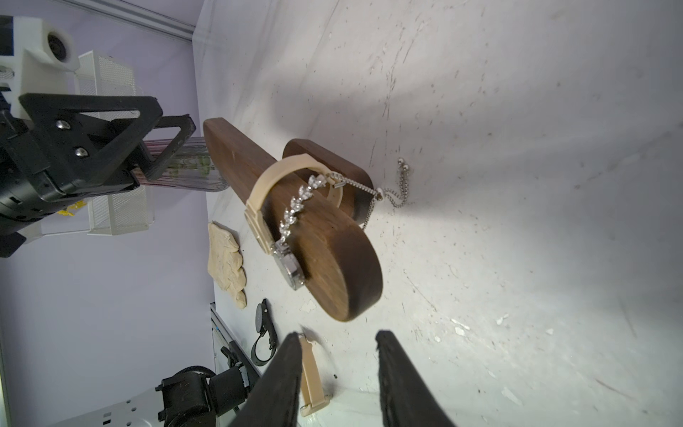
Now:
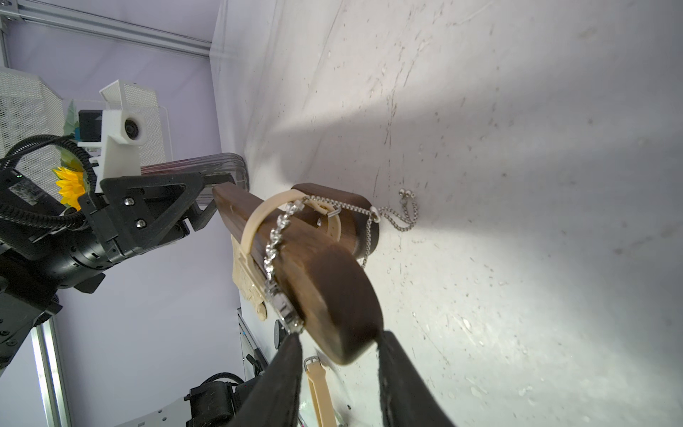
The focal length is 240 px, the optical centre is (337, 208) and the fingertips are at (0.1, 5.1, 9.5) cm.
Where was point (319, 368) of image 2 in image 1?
[306, 343]
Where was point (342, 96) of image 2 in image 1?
[342, 74]
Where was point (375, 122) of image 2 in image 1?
[374, 97]
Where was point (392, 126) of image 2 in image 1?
[390, 99]
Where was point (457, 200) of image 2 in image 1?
[448, 161]
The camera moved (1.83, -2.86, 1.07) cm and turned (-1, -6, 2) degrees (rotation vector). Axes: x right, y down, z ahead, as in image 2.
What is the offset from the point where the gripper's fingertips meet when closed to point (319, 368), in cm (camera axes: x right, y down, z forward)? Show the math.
Match in image 1: (306, 343)
Lens distortion: small
Without the rotation = (306, 343) rotated by (1, 6, -2) degrees = (336, 337)
Parallax in y = 337 - 368 = -31 px
Pixels from centre = 337 - 208 = 129 px
Depth = (focal length * move down - pixels from centre * move ahead) / parallax = (240 * (-2.86) - 129 * 1.07) / (-31) = (-686.4 - 138.03) / (-31) = -824.43 / (-31) = 26.6 cm
Right of the camera ~ -1.9 cm
Down from the camera ~ 16.6 cm
From the fingertips = (right, down, depth) - fingertips = (-1.9, 16.6, 26.6) - (0.1, 5.1, 9.5) = (-2.0, 11.5, 17.1) cm
Between the fingers? no
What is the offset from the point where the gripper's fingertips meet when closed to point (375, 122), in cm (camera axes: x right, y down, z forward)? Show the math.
Match in image 1: (374, 97)
Lens distortion: small
Without the rotation = (374, 97) rotated by (1, 6, -2) degrees = (397, 88)
Parallax in y = 88 - 122 = -34 px
Pixels from centre = 88 - 208 = -120 px
Depth = (focal length * move down - pixels from centre * move ahead) / parallax = (240 * (-2.86) - (-120) * 1.07) / (-34) = (-686.4 - (-128.4)) / (-34) = -558 / (-34) = 16.4 cm
Right of the camera ~ 2.6 cm
Down from the camera ~ -5.5 cm
From the fingertips = (right, down, depth) - fingertips = (2.6, -5.5, 16.4) - (0.1, 5.1, 9.5) = (2.5, -10.6, 6.9) cm
Between the fingers? no
